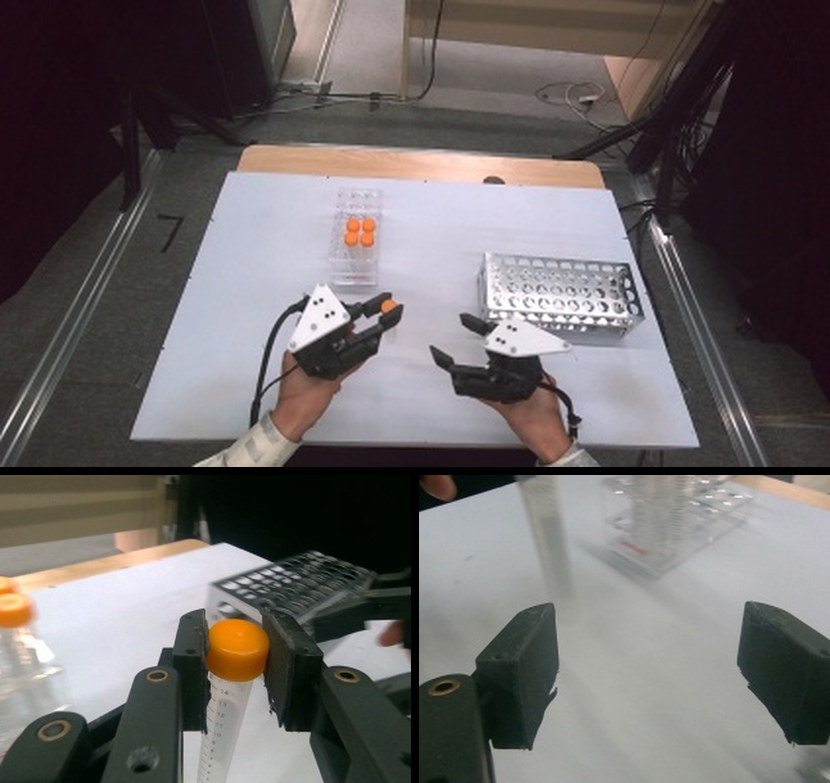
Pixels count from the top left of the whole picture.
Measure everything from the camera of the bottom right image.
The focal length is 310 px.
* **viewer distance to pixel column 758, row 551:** 31.7 cm
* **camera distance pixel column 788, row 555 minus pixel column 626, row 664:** 8.5 cm
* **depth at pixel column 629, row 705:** 20.3 cm
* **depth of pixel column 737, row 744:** 18.2 cm
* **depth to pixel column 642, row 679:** 21.6 cm
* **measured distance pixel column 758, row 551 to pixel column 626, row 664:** 19.8 cm
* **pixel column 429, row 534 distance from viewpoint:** 36.4 cm
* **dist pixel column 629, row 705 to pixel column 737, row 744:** 7.0 cm
